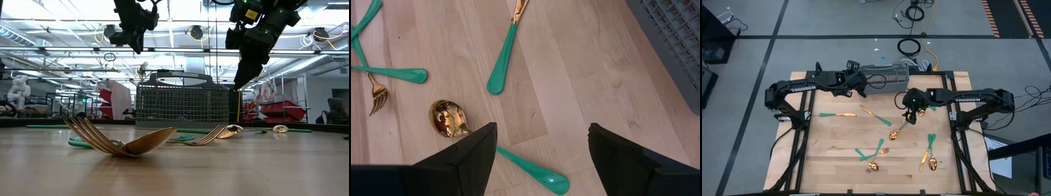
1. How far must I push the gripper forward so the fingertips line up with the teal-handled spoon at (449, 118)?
about 10.0 centimeters
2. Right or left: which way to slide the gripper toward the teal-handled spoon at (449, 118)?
left
